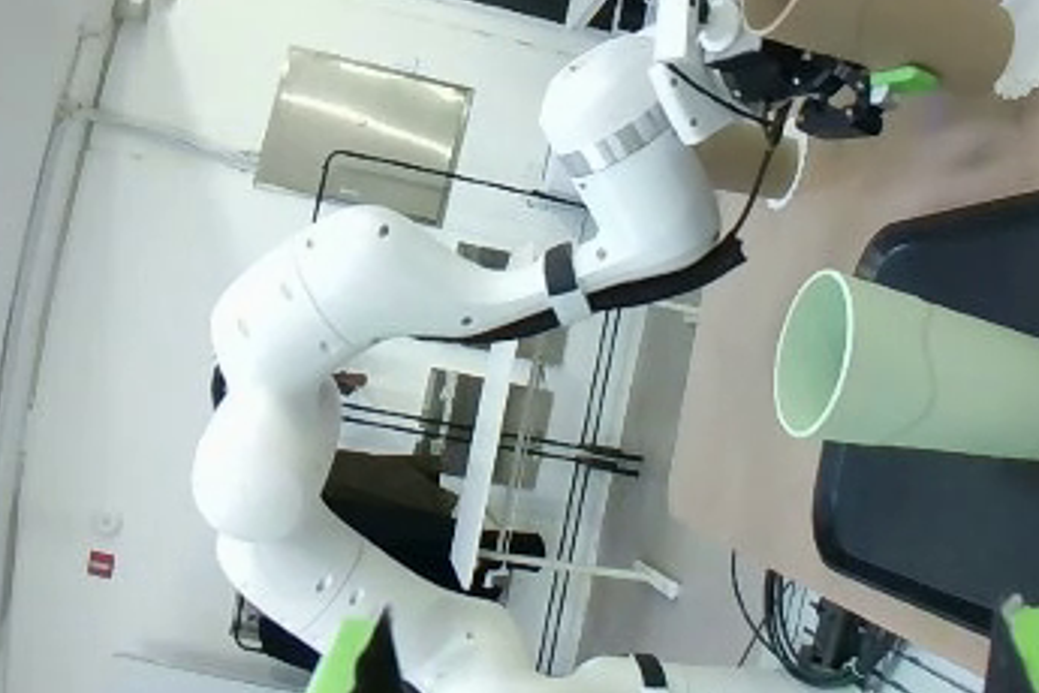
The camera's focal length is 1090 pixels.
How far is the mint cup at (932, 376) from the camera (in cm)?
56.0
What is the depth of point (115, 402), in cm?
403.0
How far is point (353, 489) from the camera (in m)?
3.816
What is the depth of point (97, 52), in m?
3.982
